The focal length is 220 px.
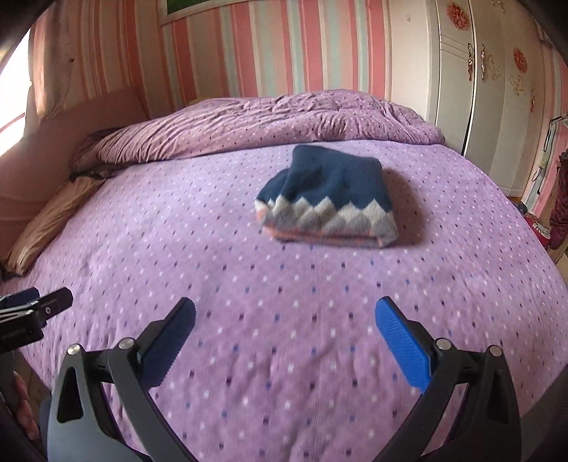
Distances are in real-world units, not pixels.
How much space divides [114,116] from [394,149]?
1.924m

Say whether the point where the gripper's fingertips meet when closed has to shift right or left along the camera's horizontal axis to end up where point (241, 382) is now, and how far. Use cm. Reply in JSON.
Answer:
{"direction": "left", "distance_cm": 5.4}

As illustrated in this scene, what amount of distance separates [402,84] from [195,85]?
163.7 centimetres

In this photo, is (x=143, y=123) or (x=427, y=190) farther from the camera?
(x=143, y=123)

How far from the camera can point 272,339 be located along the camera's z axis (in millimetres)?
270

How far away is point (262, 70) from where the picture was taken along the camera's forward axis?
1360 mm

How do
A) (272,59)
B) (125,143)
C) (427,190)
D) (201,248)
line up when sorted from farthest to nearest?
1. (272,59)
2. (125,143)
3. (427,190)
4. (201,248)

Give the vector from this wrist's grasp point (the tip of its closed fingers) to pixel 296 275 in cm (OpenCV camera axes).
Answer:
(1.9, 3.1, 22.4)

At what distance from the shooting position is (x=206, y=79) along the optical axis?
1.382 metres

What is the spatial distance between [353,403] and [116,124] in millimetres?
2019

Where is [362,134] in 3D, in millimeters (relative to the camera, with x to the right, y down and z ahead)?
(334, -425, 828)

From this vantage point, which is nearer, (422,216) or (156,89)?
(422,216)

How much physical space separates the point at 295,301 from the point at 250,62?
5.780 feet

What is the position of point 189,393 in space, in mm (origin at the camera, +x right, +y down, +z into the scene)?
(-125, 209, 211)

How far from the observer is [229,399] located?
20.8 cm

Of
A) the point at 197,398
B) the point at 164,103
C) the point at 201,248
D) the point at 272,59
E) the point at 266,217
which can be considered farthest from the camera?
the point at 164,103

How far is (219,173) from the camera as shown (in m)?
0.684

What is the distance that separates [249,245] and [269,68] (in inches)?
62.90

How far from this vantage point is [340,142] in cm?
83.9

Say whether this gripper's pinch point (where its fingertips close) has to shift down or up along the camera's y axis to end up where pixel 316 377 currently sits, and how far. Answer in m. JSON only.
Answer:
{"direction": "down", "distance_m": 0.138}

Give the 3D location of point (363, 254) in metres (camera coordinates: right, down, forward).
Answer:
(0.142, 0.038, 0.375)

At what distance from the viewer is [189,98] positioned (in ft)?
4.878

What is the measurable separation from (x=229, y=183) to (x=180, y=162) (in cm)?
37.6

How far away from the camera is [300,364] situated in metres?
0.239

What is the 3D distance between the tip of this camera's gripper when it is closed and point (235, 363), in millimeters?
186

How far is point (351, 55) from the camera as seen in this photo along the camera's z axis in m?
1.222

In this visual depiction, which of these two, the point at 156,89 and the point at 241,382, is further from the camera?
the point at 156,89
